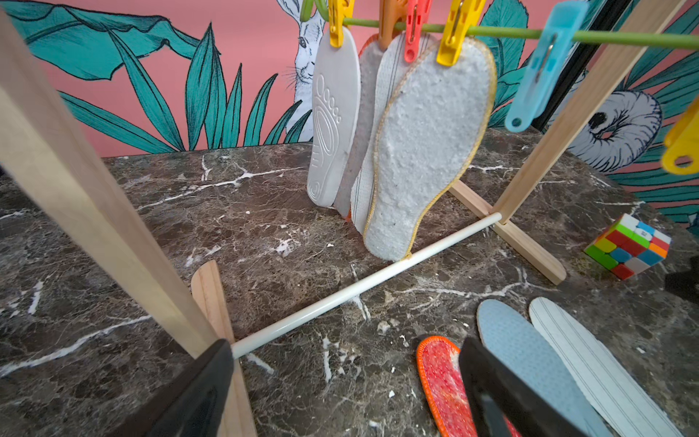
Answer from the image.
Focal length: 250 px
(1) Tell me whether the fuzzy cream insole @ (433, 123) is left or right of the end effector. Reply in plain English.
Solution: Right, as far as I can tell.
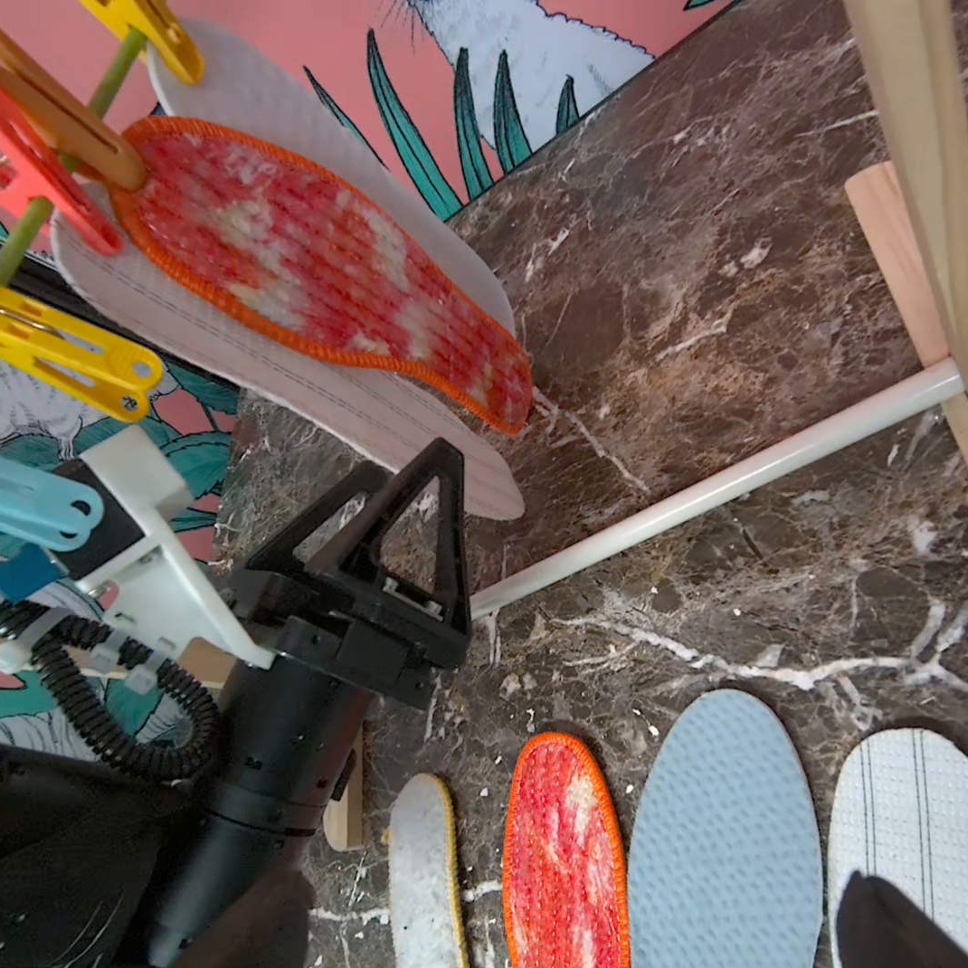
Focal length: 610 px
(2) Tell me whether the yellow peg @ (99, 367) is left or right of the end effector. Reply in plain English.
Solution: Left, as far as I can tell.
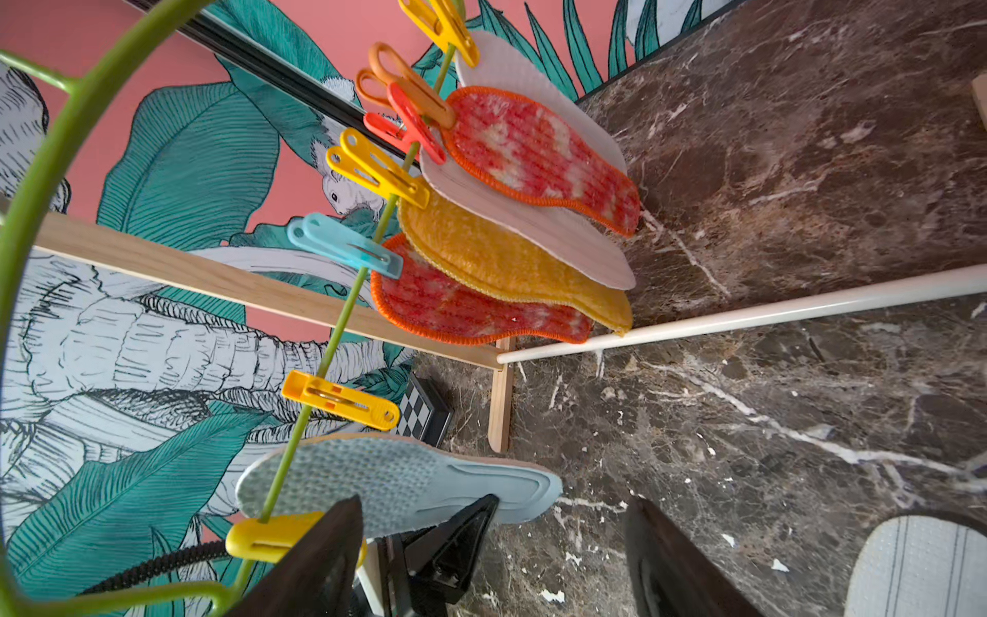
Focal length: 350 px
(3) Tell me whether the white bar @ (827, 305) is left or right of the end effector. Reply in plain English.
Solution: Right, as far as I can tell.
